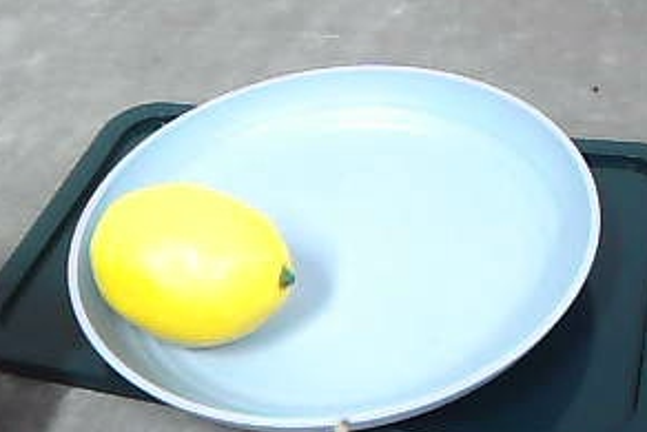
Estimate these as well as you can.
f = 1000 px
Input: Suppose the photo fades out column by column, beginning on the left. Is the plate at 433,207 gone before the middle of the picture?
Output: No
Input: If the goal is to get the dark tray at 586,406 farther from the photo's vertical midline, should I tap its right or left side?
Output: Left
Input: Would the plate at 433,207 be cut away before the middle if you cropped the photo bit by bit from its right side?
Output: Yes
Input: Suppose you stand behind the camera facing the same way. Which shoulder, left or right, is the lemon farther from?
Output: Right
